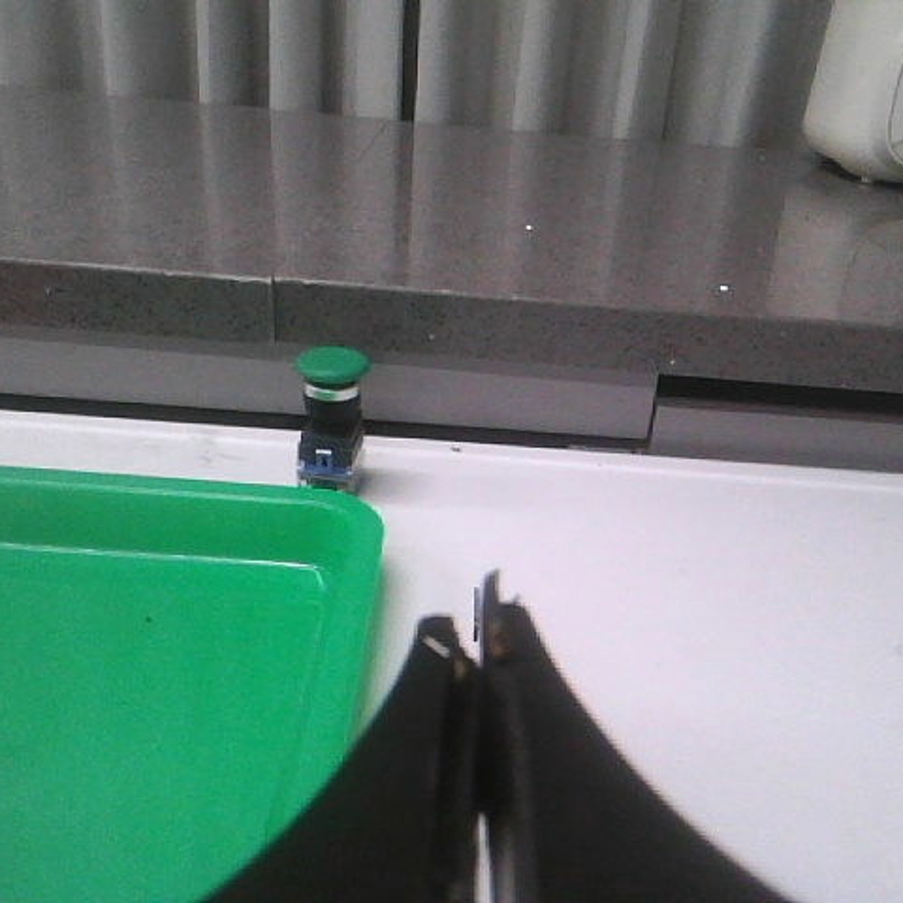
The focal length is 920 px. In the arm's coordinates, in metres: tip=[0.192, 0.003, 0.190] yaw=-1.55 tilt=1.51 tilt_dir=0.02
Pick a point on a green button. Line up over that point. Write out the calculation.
Green button: at (330, 416)
Going straight down, the gripper lands: below the image
Gap right in the image ≈ -0.068 m
Gap up in the image ≈ 0.334 m
Image right, in the arm's axes = (cos(yaw), sin(yaw)) = (cos(-1.55), sin(-1.55)) = (0.021, -1.000)
Image up, in the arm's axes = (-sin(yaw), cos(yaw)) = (1.000, 0.021)
Move = gap right × image right + gap up × image up = -0.068 × (0.021, -1.000) + 0.334 × (1.000, 0.021) = (0.333, 0.075) m
Target = tip + move = (0.192, 0.003) + (0.333, 0.075) = (0.525, 0.078) m
Distance to move = √(0.333² + 0.075²) = 0.341 m
Already lined up (within 0.02 m)? 0.341 ≥ 0.02, so no
